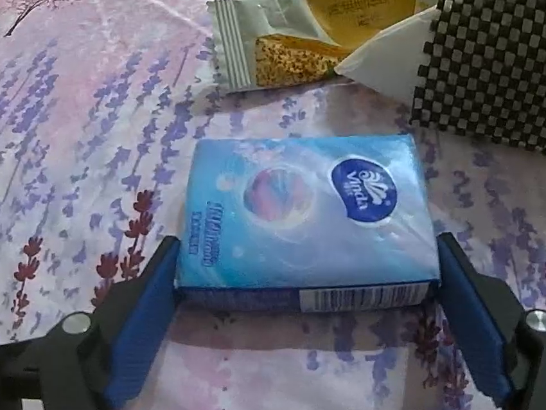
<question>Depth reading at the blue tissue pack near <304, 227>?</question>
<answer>12 cm</answer>
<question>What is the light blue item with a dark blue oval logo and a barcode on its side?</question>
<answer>A pack of tissues</answer>
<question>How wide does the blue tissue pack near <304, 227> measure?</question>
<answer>8 cm</answer>
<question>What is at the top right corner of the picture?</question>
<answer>A black and white checkered object</answer>
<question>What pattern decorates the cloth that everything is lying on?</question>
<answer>Purple and red flowers</answer>
